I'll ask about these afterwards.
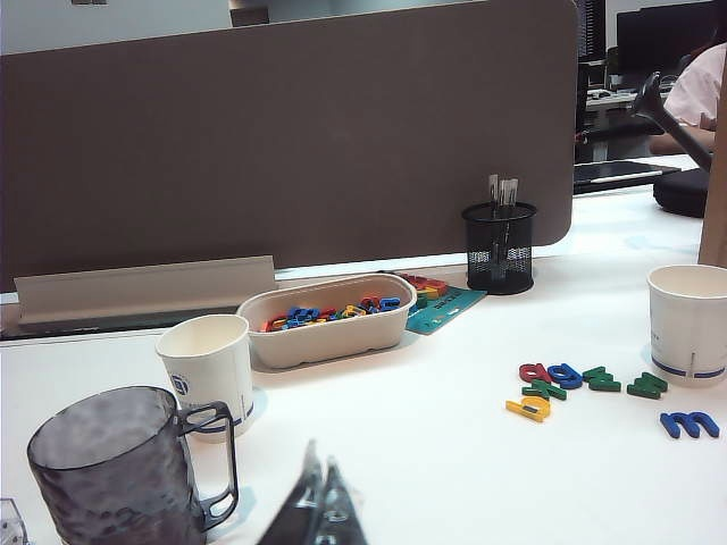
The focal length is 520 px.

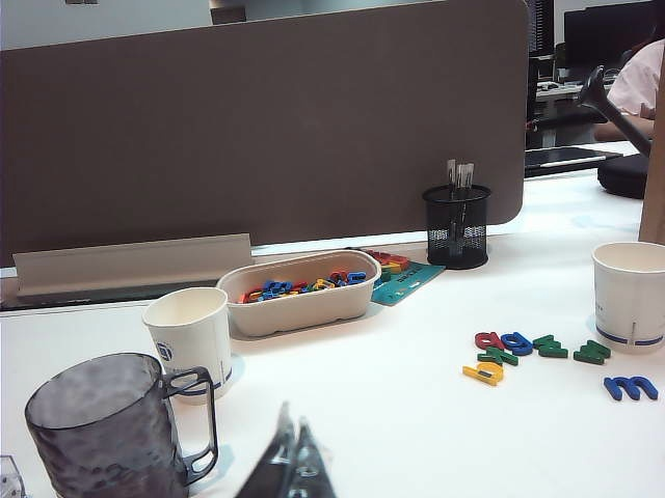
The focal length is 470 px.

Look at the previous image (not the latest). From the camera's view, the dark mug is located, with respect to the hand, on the left.
